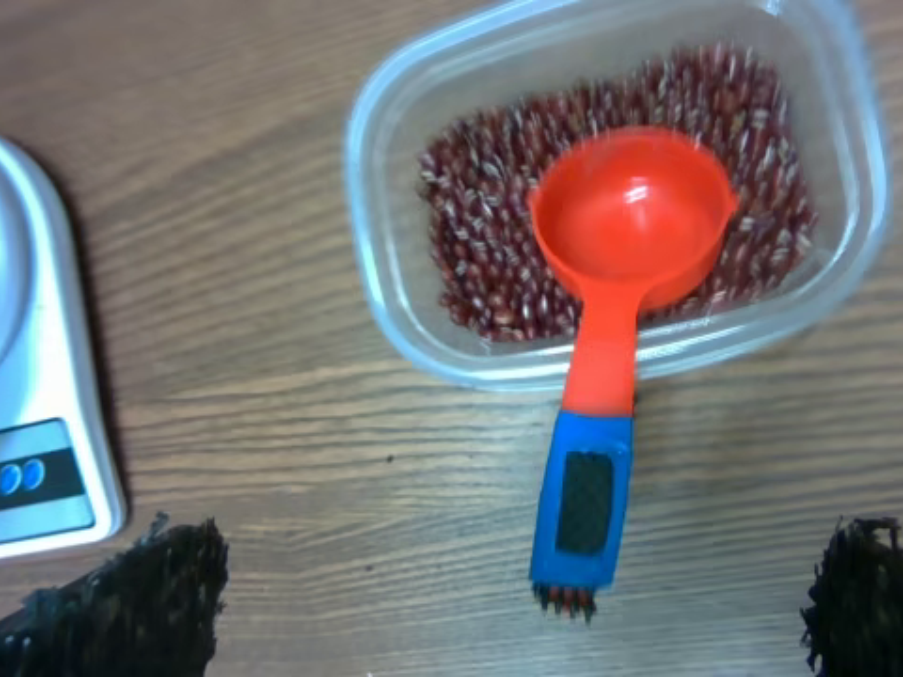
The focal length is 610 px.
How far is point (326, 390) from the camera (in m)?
0.281
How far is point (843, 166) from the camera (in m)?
0.176
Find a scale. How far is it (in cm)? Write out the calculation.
Pixel: (25, 478)
Edges: (28, 158), (28, 553)
Span in the image = 553 - 158 = 395 px
Actual span ~ 19.5 cm
Distance = focal length * actual span / span in the image = 610 * 19.5 / 395 = 30.1 cm
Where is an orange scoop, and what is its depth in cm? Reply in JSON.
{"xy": [634, 200], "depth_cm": 22.4}
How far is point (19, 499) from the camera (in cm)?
29.6
